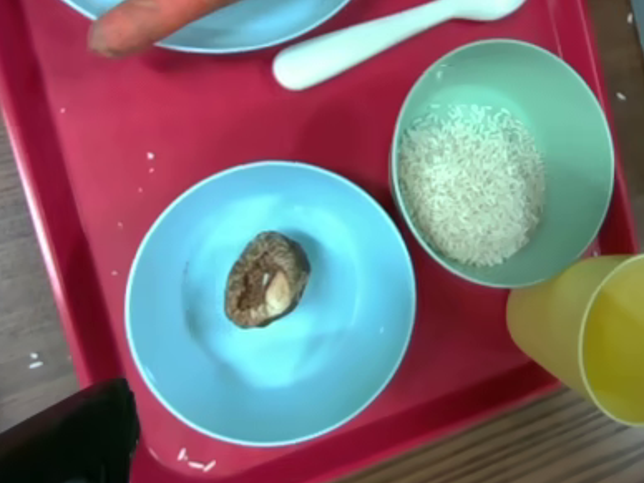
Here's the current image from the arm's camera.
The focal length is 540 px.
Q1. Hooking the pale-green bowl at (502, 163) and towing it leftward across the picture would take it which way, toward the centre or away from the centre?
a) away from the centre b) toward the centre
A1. b) toward the centre

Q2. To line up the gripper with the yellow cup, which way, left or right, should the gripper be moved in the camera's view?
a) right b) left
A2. a) right

